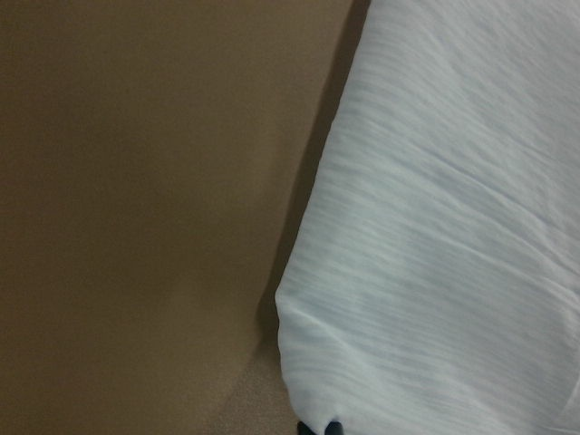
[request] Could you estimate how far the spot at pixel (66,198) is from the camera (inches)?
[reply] roughly 6.0 inches
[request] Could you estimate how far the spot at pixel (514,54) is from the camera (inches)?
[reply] roughly 7.7 inches
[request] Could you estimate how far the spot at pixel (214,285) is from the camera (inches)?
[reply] roughly 6.6 inches
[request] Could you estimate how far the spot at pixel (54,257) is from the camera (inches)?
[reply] roughly 6.0 inches
